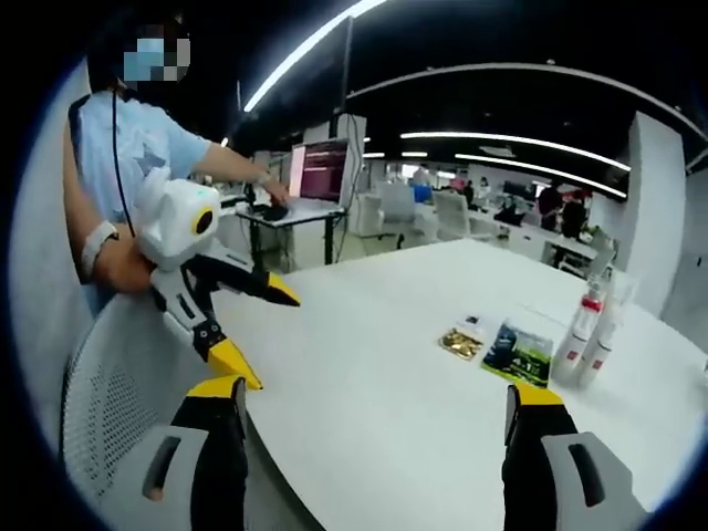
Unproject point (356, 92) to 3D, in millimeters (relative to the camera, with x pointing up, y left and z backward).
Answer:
(3113, 199, -3046)

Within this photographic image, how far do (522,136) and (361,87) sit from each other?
3.204 metres

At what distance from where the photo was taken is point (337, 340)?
347 mm

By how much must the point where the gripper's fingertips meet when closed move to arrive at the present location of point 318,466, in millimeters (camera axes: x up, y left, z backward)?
(-120, 58, -33)

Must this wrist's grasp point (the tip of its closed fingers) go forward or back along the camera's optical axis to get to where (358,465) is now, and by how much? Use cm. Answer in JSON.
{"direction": "forward", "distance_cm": 3.8}

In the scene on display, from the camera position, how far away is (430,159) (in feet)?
16.684

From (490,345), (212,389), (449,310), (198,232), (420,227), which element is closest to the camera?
(212,389)

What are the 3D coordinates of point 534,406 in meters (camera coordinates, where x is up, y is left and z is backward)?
(-0.052, -0.067, -0.066)

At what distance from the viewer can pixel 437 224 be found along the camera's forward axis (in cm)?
213.8

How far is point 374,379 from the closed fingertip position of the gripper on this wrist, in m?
0.166

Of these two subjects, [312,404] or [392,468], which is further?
[312,404]

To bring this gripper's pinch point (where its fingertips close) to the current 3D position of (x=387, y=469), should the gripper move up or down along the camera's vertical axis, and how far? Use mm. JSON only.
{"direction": "down", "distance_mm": 124}

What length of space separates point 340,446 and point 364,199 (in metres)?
3.567

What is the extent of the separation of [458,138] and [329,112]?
5400mm

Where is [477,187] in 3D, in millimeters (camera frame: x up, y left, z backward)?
(2110, -2569, -4825)

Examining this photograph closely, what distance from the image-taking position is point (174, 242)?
0.137 meters

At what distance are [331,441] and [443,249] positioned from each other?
82.6cm

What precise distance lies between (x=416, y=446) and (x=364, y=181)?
4114 mm

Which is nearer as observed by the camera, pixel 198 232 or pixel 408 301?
pixel 198 232

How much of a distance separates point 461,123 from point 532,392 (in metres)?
5.339

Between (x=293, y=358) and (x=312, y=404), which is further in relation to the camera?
(x=293, y=358)

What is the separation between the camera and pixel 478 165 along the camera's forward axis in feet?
15.542

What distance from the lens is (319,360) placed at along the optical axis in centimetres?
30.3

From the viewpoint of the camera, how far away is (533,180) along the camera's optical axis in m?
4.004

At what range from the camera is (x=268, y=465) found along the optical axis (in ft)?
0.502

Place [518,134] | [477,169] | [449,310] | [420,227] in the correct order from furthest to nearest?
[477,169], [518,134], [420,227], [449,310]

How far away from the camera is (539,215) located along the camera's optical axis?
3155 mm
